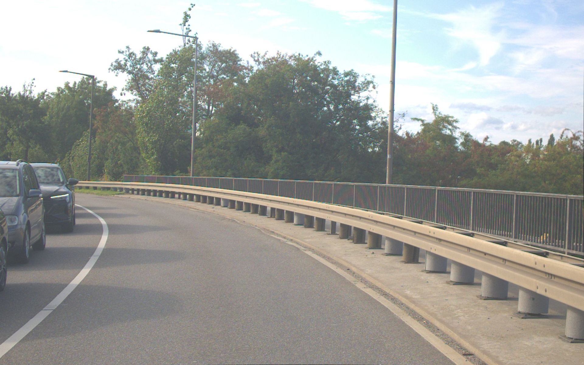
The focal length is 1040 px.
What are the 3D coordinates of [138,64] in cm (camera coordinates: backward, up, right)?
(-6711, 728, -978)

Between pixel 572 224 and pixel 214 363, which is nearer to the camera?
pixel 214 363

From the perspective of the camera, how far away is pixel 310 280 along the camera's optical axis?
1389 cm

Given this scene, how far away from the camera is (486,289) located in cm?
1210

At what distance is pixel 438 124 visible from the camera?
72.5 m

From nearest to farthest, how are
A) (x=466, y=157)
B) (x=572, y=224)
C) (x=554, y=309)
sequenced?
(x=554, y=309)
(x=572, y=224)
(x=466, y=157)

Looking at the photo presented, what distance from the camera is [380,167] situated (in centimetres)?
5913

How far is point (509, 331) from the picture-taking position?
357 inches

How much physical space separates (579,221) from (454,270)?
3.53 meters

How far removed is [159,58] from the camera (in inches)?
2679

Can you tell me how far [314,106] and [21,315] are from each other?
4684cm

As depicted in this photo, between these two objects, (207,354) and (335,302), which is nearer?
(207,354)

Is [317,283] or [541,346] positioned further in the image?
[317,283]

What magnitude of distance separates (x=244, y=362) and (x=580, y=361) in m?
2.55

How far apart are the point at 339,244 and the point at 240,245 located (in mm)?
1978

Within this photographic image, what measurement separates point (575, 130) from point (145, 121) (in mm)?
28021

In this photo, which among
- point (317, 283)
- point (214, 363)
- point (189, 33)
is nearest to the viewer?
point (214, 363)

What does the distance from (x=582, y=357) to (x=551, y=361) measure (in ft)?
0.87

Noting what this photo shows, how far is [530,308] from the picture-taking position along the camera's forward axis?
9.57 metres

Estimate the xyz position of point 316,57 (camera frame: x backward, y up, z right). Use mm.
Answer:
(-67218, 7756, 1691)

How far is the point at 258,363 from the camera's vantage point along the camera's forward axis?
8.05 meters

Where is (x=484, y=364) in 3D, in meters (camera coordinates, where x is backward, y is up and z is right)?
(-7.86, -1.39, 1.46)

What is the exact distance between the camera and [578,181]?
6148 centimetres
